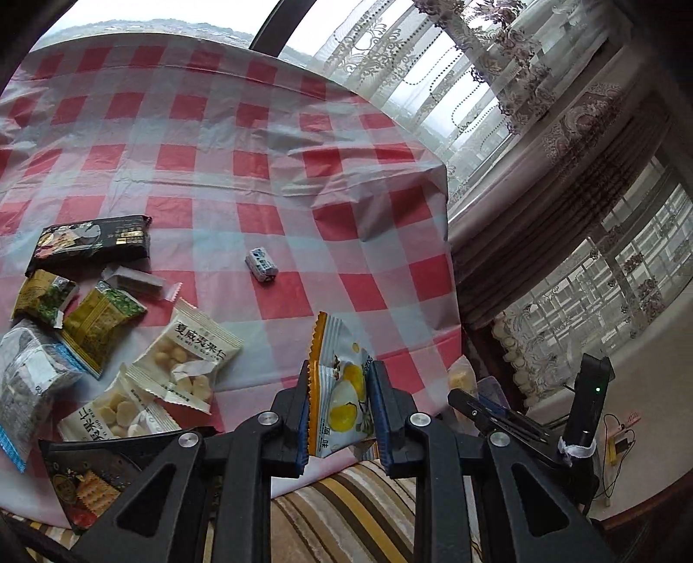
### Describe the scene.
A gripper holds a small snack packet with yellow pictures and an orange edge over a striped surface. Behind it, a red and white checked cloth has several wrapped snacks on it, mostly on the left. Windows with curtains are at the top and right.

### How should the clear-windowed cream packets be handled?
Grip them gently by the sealed edge so the round pieces inside don't get crushed.

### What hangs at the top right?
Patterned sheer curtains

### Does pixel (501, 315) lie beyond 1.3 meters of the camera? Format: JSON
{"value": true}

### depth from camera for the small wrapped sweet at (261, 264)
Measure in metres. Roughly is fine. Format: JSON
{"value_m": 0.25}

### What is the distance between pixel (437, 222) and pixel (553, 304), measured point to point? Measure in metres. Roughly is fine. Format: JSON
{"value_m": 1.62}

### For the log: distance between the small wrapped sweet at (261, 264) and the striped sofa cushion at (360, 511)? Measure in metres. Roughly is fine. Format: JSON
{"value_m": 0.23}

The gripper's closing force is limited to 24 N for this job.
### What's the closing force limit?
The closing force limit is 24 N.

